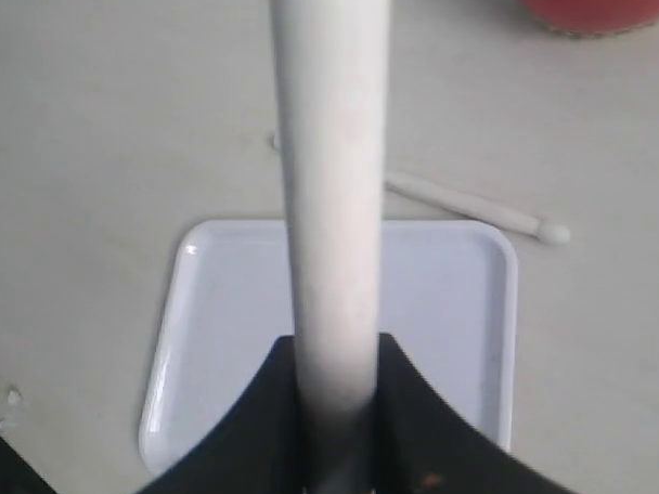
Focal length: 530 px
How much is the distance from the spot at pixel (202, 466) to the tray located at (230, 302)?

about 34.5 cm

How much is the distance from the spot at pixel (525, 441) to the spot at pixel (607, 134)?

about 19.3 cm

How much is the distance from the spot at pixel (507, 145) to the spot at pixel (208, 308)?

about 25.0 cm

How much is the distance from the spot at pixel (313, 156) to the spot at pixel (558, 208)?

about 30.5 cm

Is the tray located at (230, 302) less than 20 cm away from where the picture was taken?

nope

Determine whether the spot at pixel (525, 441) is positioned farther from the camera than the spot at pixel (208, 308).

nope

